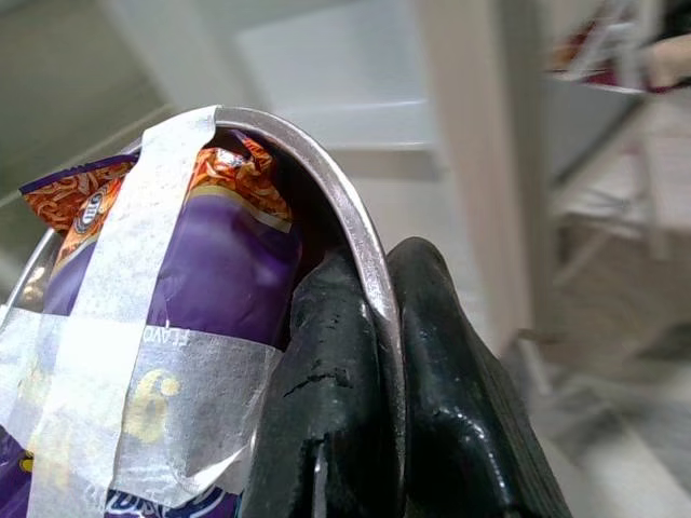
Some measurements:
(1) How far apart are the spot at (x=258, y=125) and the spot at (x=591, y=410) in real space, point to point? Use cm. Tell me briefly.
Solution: Estimated: 93.3 centimetres.
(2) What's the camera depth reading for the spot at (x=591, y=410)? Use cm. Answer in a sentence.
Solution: That's 82.7 centimetres.
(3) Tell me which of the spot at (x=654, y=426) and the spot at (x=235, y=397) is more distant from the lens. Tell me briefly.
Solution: Looks like the spot at (x=654, y=426).
